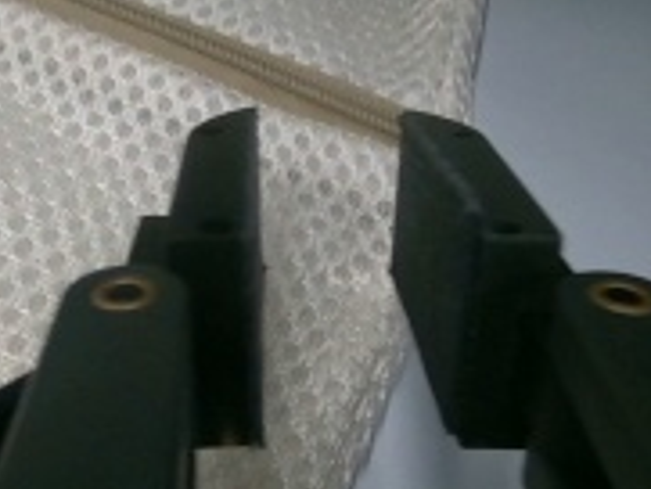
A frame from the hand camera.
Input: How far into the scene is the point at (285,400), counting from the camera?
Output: I'd say 4.4 in.
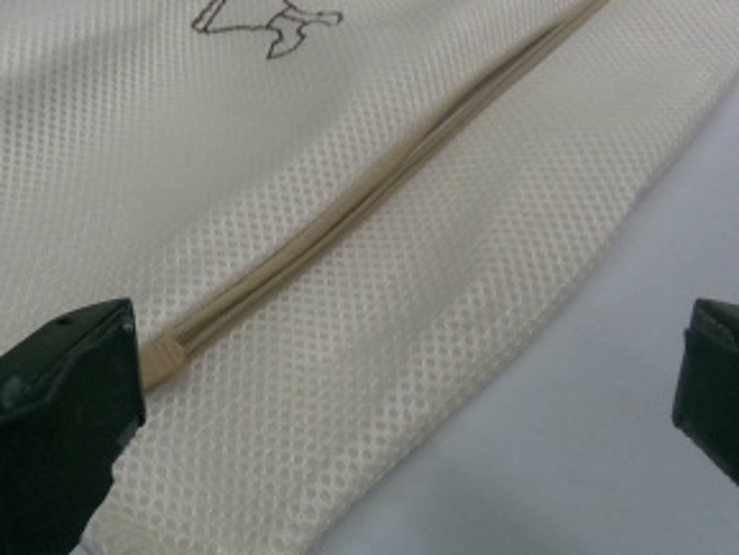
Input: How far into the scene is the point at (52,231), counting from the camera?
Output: I'd say 8.0 in.
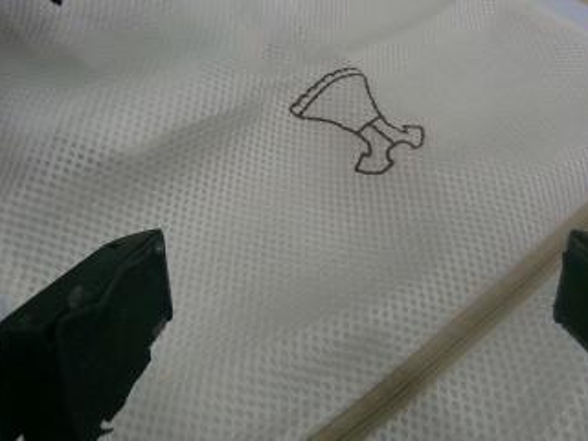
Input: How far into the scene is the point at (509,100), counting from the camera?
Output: I'd say 9.3 in.
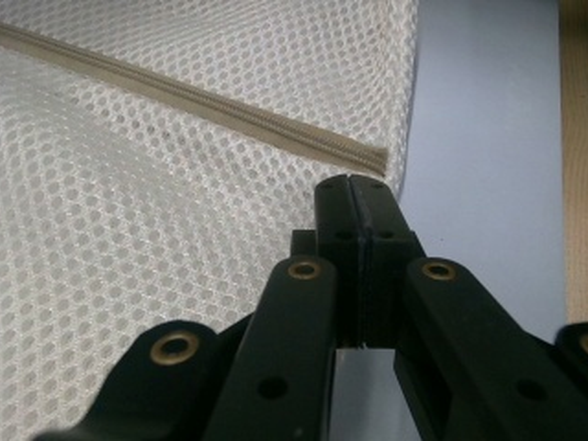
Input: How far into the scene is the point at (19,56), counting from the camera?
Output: I'd say 5.2 in.
